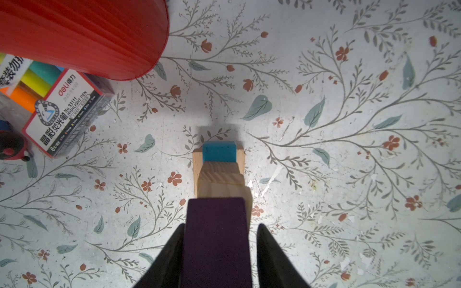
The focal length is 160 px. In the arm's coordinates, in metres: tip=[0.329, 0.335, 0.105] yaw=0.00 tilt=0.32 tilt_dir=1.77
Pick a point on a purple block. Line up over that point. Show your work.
Purple block: at (217, 237)
Going straight down, the gripper lands at: (220, 232)
Error right in the image ≈ 0.000 m
Error up in the image ≈ 0.013 m, ignoring height (the point only appears below the landing spot because of the viewpoint)
Image right, in the arm's axes = (cos(yaw), sin(yaw)) = (cos(0.00), sin(0.00)) = (1.000, 0.000)
Image up, in the arm's axes = (-sin(yaw), cos(yaw)) = (0.000, 1.000)
Move = error right × image right + error up × image up = 0.000 × (1.000, 0.000) + 0.013 × (0.000, 1.000) = (0.000, 0.013) m
Goal = tip + move = (0.329, 0.335) + (0.000, 0.013) = (0.329, 0.348) m
Distance to move = √(0.000² + 0.013²) = 0.013 m
Lined up before the move (within 0.02 m)? 0.013 < 0.02, so yes
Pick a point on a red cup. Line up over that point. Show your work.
Red cup: at (82, 37)
Going straight down, the gripper lands at: (220, 232)
Error right in the image ≈ -0.078 m
Error up in the image ≈ 0.104 m
Image right, in the arm's axes = (cos(yaw), sin(yaw)) = (cos(0.00), sin(0.00)) = (1.000, 0.000)
Image up, in the arm's axes = (-sin(yaw), cos(yaw)) = (0.000, 1.000)
Move = error right × image right + error up × image up = -0.078 × (1.000, 0.000) + 0.104 × (0.000, 1.000) = (-0.078, 0.104) m
Goal = tip + move = (0.329, 0.335) + (-0.078, 0.104) = (0.251, 0.439) m
Distance to move = √((-0.078)² + 0.104²) = 0.130 m
Lined up before the move (within 0.02 m)? 0.130 ≥ 0.02, so no
